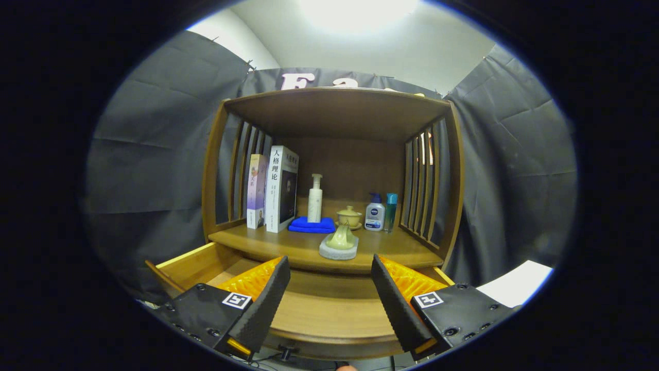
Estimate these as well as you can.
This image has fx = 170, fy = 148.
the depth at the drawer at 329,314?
0.240 meters
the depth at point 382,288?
0.104 meters
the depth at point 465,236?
0.759 meters
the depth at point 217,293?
0.060 meters
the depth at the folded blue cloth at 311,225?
0.476 meters
